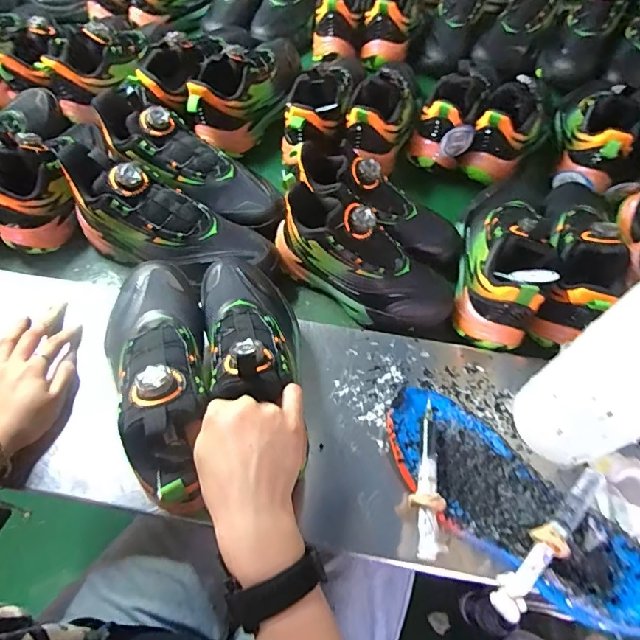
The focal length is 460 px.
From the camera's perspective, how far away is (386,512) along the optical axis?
0.45m

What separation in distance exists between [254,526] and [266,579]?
0.106 ft

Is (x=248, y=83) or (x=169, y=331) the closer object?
(x=169, y=331)

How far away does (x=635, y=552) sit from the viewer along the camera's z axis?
398mm

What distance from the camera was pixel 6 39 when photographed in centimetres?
68.0

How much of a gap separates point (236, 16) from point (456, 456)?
0.82 metres

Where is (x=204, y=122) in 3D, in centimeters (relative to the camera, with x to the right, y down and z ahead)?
(-16.4, -28.1, 64.9)

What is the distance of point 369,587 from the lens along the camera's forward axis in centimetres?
47.4

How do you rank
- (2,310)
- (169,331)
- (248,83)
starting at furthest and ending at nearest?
(248,83) > (2,310) > (169,331)

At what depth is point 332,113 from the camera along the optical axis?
0.64 meters

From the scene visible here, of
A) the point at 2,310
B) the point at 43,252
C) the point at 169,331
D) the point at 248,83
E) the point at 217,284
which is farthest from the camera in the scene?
the point at 248,83

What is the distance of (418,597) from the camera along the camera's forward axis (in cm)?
103.5

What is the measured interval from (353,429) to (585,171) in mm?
504

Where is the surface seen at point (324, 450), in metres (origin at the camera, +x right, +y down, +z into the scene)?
(0.004, 0.134, 0.468)

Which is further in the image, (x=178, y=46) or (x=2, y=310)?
(x=178, y=46)

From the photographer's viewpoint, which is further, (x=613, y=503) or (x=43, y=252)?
(x=43, y=252)

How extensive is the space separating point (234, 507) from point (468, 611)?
2.890 feet

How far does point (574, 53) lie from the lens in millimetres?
787

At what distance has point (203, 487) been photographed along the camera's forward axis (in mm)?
320

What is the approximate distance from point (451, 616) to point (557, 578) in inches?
29.99

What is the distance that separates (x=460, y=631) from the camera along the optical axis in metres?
0.99

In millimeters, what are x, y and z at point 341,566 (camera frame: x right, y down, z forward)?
(23, 259, 481)

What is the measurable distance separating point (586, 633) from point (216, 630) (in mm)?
952
